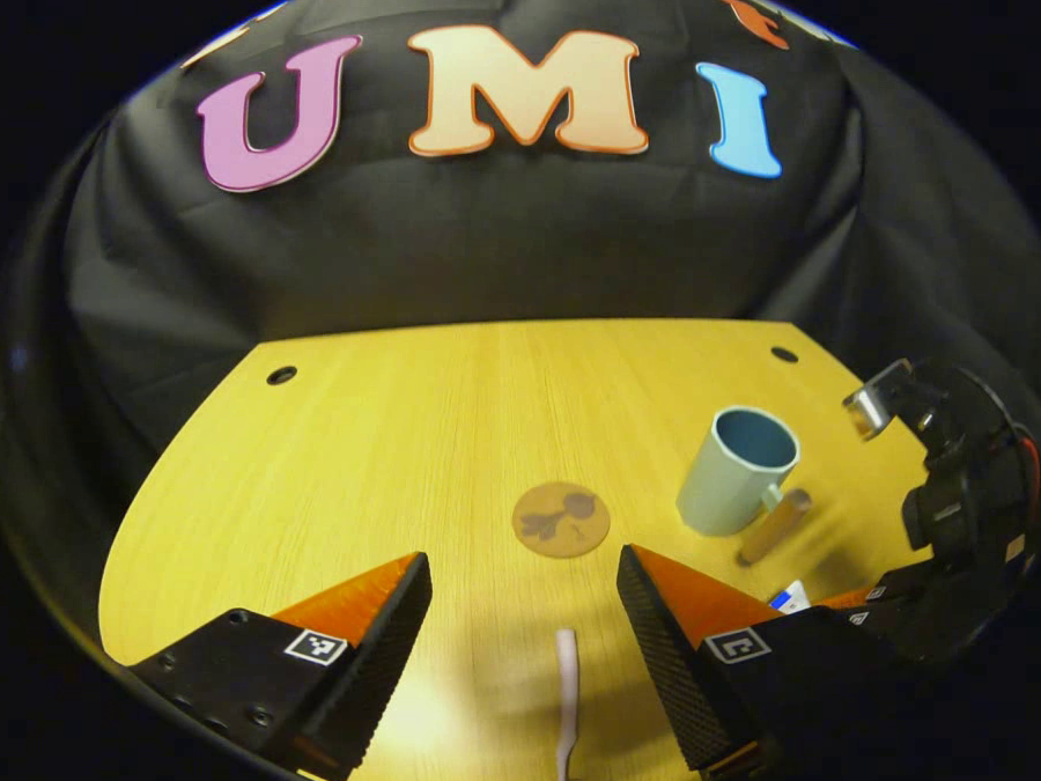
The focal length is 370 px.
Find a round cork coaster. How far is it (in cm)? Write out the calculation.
Pixel: (561, 518)
Edges: (511, 520), (610, 520)
Size in the image = 610 - 511 = 99 px
Actual size: about 9.2 cm
Distance from the camera = focal length * actual size / size in the image = 370 * 9.2 / 99 = 34.4 cm
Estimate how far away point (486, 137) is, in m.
0.403
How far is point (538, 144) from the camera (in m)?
0.426
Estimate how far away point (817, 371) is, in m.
0.574
